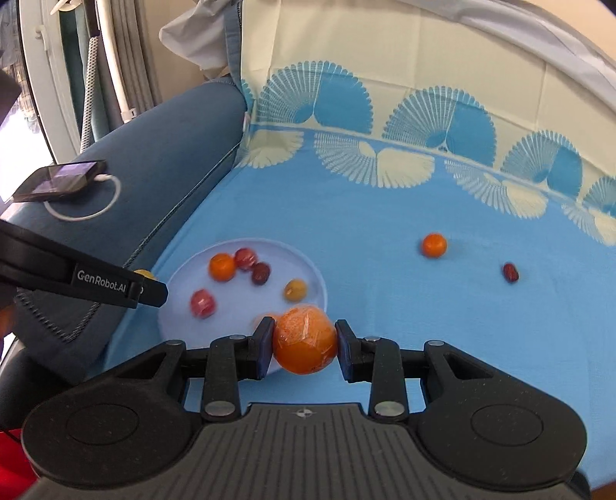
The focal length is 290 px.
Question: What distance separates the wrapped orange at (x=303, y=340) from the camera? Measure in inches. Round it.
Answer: around 5 in

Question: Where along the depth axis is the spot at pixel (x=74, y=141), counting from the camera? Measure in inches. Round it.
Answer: around 30 in

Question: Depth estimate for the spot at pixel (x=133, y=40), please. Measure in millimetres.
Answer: around 623 mm

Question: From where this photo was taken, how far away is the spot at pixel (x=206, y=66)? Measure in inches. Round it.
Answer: around 24 in

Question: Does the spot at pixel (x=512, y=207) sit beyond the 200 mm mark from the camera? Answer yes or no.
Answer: yes

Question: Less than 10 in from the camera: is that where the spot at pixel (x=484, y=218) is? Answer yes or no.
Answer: no

